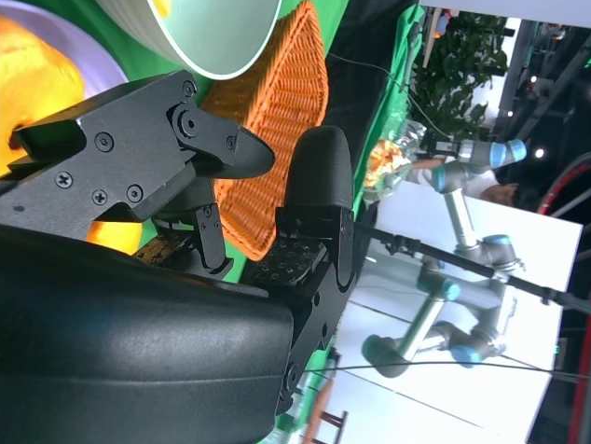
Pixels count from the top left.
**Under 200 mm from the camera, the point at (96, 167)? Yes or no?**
Yes

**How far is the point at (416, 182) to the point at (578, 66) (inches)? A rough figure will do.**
Approximately 194 in

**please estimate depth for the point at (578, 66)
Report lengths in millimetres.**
Approximately 5060 mm

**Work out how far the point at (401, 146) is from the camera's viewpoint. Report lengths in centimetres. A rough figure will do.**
Approximately 104 cm

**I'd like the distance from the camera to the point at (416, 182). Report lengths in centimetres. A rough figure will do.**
Approximately 205 cm

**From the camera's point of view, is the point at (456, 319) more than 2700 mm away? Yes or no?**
No

